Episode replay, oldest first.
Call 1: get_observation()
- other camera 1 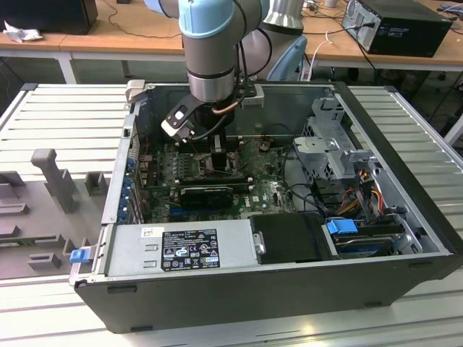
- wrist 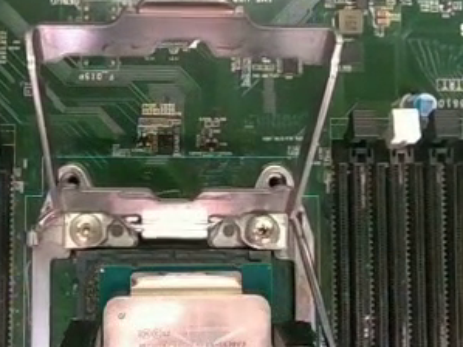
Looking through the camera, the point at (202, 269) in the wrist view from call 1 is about 16 centimetres away.
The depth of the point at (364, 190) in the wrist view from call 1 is 17 centimetres.
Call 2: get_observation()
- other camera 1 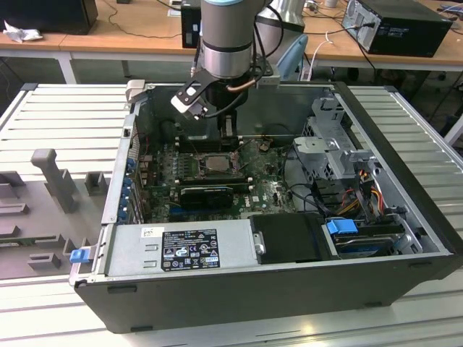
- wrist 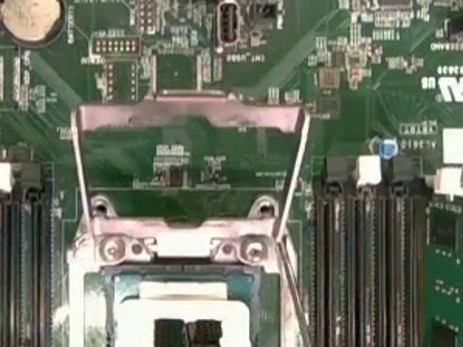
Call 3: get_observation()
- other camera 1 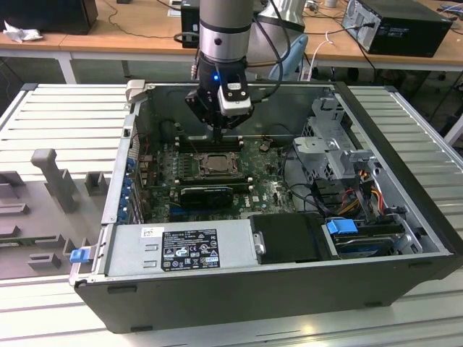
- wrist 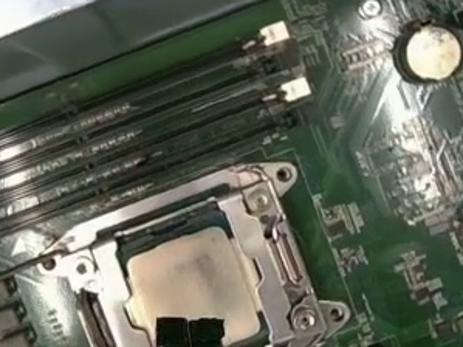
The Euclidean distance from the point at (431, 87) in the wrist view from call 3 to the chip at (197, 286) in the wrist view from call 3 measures 11 centimetres.
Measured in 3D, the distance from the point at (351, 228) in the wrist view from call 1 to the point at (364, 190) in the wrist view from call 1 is 1 centimetre.
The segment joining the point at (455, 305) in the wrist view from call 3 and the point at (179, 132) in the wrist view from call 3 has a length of 12 centimetres.
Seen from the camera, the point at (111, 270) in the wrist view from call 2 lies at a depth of 20 centimetres.
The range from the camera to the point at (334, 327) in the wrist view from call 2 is 21 centimetres.
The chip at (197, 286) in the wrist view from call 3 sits 23 centimetres from the camera.
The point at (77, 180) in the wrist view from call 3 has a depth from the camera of 23 centimetres.
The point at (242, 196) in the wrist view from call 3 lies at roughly 23 centimetres from the camera.
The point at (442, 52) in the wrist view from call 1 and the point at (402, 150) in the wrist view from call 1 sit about 3 centimetres from each other.
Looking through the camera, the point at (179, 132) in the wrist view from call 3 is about 23 centimetres away.
